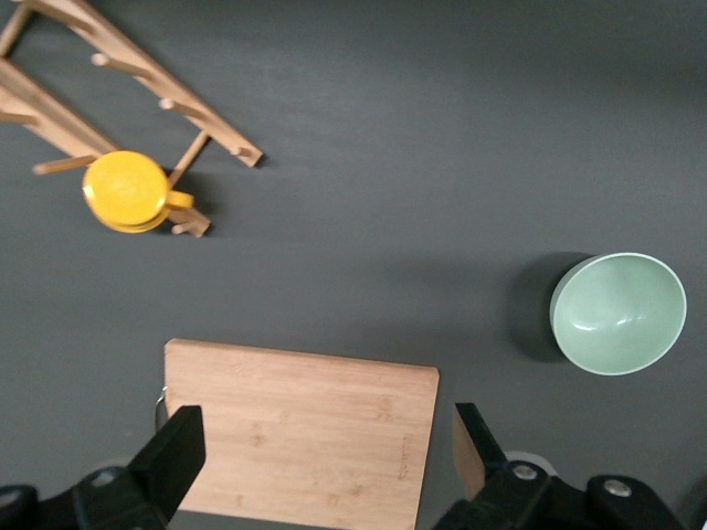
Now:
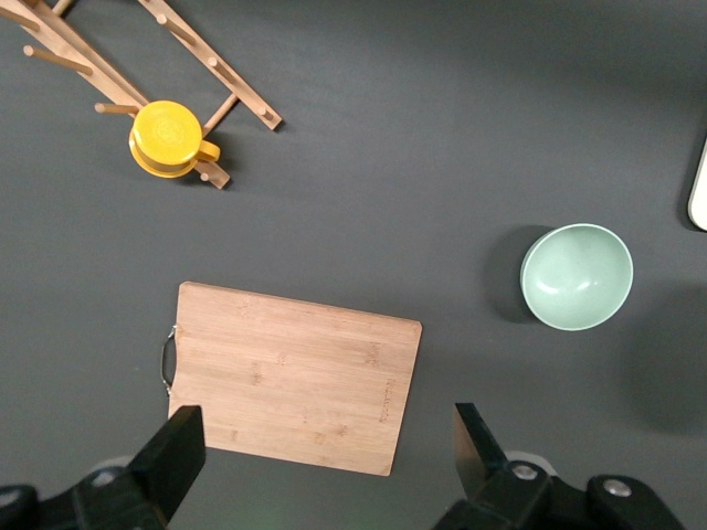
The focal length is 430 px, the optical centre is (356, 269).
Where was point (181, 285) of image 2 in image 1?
[167, 344]
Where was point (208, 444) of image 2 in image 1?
[212, 510]
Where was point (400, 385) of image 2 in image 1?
[418, 440]
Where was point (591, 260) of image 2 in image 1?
[633, 289]
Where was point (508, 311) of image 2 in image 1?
[538, 353]
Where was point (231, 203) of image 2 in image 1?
[214, 251]
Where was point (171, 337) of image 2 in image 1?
[162, 400]
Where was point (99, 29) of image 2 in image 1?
[50, 67]
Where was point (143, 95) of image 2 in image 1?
[104, 139]
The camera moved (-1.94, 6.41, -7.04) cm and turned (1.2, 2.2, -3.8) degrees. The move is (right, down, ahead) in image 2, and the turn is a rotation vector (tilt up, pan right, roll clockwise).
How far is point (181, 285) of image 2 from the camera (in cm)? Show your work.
In image 1: (167, 344)
Lens distortion: small
Corrected for the turn = (167, 344) rotated by (-1.2, -2.2, 3.8) degrees = (141, 341)
Parallax in y = 341 - 285 = 56 px
Pixels from centre = 341 - 269 = 72 px
Depth = (focal length × move down - pixels from centre × move ahead) / parallax = (430 × 6.41 - 72 × (-7.04)) / 56 = (2756.3 - (-506.88)) / 56 = 3263.18 / 56 = 58.3 cm
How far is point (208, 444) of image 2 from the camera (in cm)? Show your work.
In image 1: (212, 510)
Lens distortion: small
Corrected for the turn = (212, 510) rotated by (-1.2, -2.2, 3.8) degrees = (175, 515)
Parallax in y = 515 - 444 = 71 px
Pixels from centre = 515 - 269 = 246 px
Depth = (focal length × move down - pixels from centre × move ahead) / parallax = (430 × 6.41 - 246 × (-7.04)) / 71 = (2756.3 - (-1731.84)) / 71 = 4488.14 / 71 = 63.2 cm
